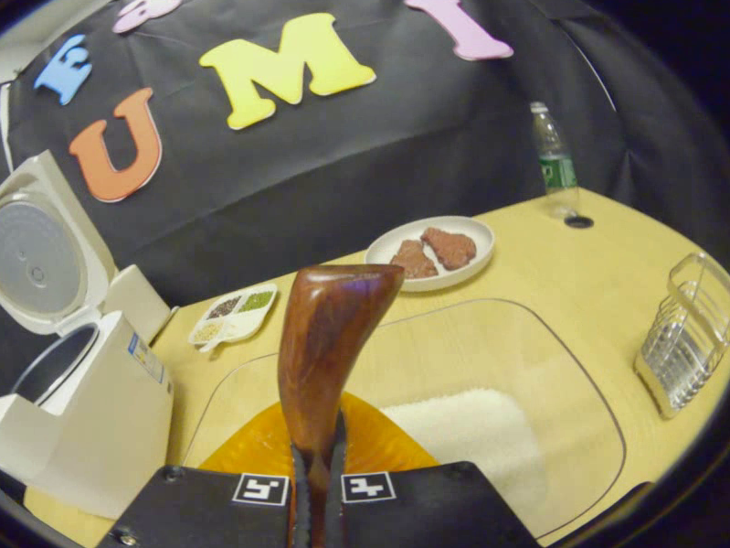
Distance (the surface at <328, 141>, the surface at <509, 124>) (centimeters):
44
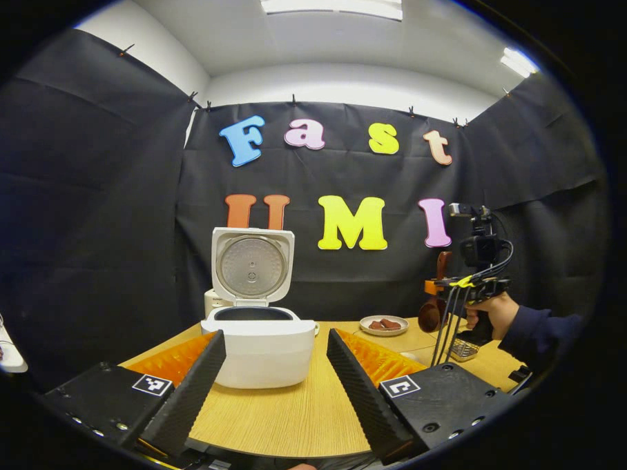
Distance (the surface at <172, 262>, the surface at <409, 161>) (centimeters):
141
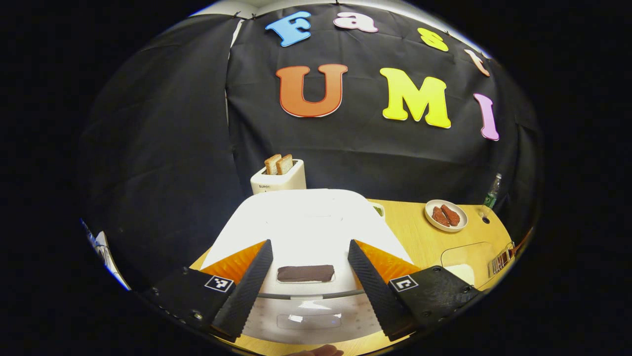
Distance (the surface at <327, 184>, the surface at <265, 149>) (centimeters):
34
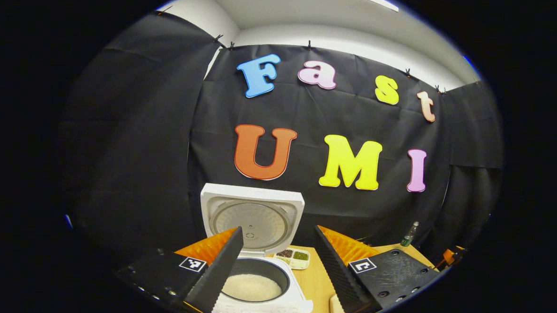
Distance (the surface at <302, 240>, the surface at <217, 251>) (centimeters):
78
